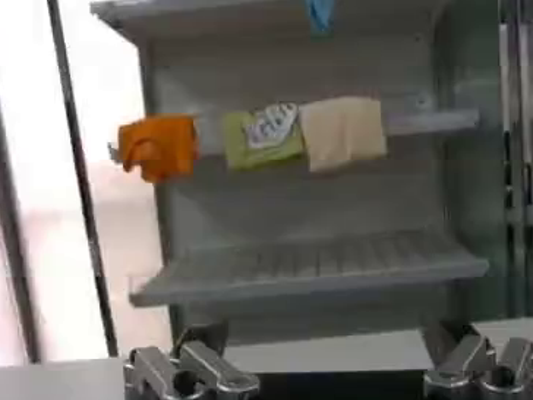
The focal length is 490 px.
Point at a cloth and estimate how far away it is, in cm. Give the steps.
Pixel: (341, 122)
Edges: (304, 139), (381, 126)
Apparent span = √((381 - 304)² + (139 - 126)²) = 78 px
Physical span ≈ 18.4 cm
Distance = focal length · physical span / apparent span = 490 · 18.4 / 78 = 115.6 cm
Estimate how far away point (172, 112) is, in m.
1.56
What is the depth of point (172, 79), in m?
1.54
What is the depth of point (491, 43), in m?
1.07
